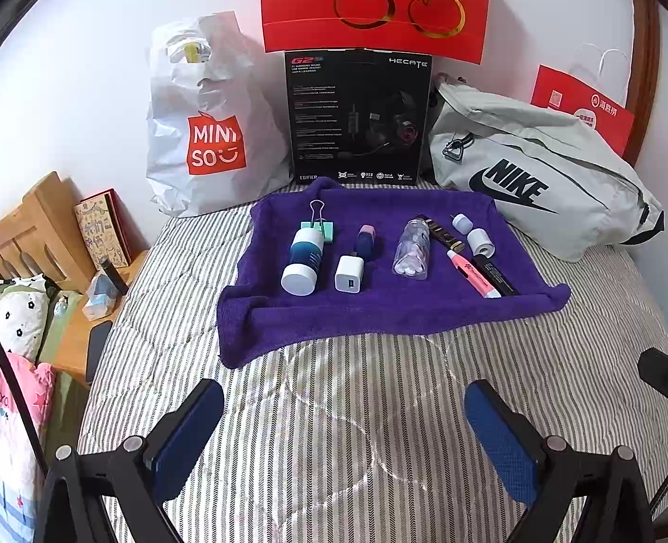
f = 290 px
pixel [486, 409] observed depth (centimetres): 8
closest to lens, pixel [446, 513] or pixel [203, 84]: pixel [446, 513]
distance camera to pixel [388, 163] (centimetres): 45
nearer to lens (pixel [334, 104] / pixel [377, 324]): pixel [377, 324]
